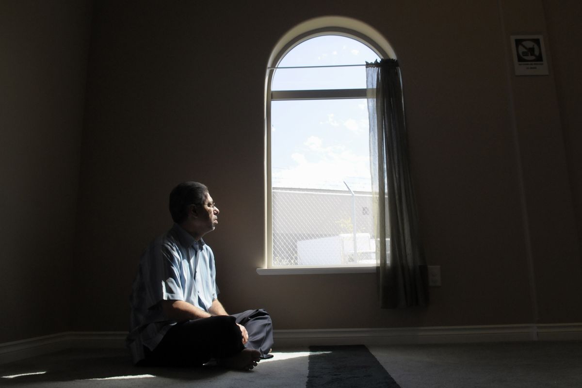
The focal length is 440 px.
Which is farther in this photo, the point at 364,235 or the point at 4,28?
the point at 364,235

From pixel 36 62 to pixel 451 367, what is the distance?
112 inches

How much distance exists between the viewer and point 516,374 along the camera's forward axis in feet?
5.96

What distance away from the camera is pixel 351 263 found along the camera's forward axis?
310cm

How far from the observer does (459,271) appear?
2.91 metres

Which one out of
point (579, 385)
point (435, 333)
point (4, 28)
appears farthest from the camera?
point (435, 333)

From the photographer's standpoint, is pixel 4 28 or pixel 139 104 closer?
pixel 4 28

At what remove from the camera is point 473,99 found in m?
3.12

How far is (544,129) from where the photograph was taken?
3025 millimetres

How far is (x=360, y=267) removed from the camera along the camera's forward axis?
9.66 ft

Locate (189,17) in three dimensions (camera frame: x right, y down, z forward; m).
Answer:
(-0.75, -1.31, 3.29)

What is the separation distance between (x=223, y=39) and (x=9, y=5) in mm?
1332

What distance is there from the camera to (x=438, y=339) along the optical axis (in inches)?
112

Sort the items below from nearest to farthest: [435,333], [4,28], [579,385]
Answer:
[579,385] < [4,28] < [435,333]

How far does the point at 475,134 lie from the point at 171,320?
7.65ft

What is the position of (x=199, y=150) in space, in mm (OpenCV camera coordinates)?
(-644, -306, 3107)

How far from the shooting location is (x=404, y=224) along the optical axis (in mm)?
2918

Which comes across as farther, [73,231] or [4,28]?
[73,231]

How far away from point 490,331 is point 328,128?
5.81 feet

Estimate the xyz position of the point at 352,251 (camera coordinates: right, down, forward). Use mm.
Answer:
(434, 410, 3121)

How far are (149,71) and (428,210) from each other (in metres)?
2.22

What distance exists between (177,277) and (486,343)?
6.42 ft

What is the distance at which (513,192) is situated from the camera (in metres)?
3.00
